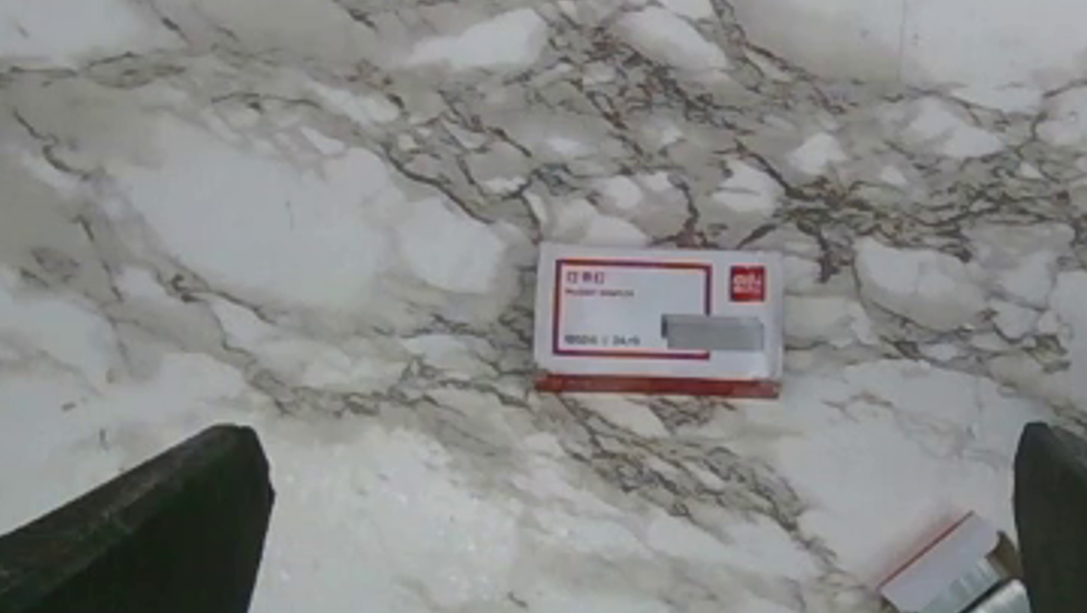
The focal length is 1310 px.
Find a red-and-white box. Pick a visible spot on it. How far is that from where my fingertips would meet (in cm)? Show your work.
Where the fingertips would meet: pixel (636, 456), depth ≈ 14.9 cm
Red-and-white box: pixel (656, 318), depth ≈ 35.7 cm
Ahead = object depth − fingertip depth = 35.7 − 14.9 = 20.8 cm
Right of the fingertips ≈ -0.5 cm
Down from the fingertips ≈ -1.1 cm
Total distance = √(ahead² + right² + down²) = √(20.8² + (-0.5)² + (-1.1)²) = 20.8 cm
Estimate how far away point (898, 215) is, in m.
0.385
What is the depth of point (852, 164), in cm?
38.8
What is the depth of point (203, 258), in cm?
36.8
